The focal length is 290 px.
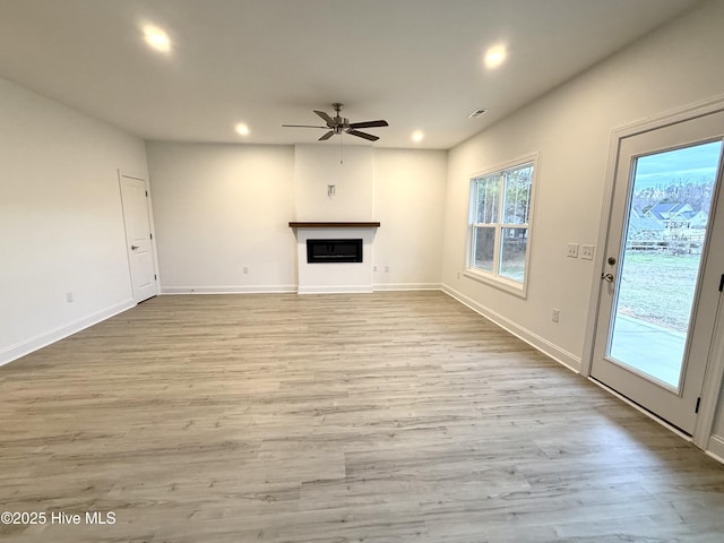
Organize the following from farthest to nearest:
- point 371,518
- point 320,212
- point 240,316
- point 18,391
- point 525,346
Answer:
point 320,212 → point 240,316 → point 525,346 → point 18,391 → point 371,518

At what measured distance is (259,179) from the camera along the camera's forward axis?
5469mm

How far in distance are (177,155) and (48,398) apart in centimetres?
431

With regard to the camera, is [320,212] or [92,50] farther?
[320,212]

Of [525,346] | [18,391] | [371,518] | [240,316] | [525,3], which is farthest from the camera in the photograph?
[240,316]

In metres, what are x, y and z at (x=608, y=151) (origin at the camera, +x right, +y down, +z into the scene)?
(2.05, -1.00, 2.45)

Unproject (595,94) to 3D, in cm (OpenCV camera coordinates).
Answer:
(202, -153, 254)

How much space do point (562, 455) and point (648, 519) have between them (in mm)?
415

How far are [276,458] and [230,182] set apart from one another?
16.3ft

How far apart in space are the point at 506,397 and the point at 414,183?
4323mm

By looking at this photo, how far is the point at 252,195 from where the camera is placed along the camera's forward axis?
5492 mm

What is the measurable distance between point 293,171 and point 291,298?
7.77 feet

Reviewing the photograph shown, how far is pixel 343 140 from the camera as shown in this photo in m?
5.16

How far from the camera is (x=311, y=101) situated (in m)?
3.37

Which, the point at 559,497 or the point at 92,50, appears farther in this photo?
the point at 92,50

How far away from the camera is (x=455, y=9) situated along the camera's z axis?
1914 mm

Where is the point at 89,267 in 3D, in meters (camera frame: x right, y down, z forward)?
(-3.62, -0.05, 3.92)

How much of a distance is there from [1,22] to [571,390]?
16.7ft

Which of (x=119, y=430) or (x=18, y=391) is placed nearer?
(x=119, y=430)

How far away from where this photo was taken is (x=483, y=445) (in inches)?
72.7

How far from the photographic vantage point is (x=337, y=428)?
2.00m

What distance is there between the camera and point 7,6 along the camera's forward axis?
192 cm

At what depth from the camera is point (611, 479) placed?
1.60 m
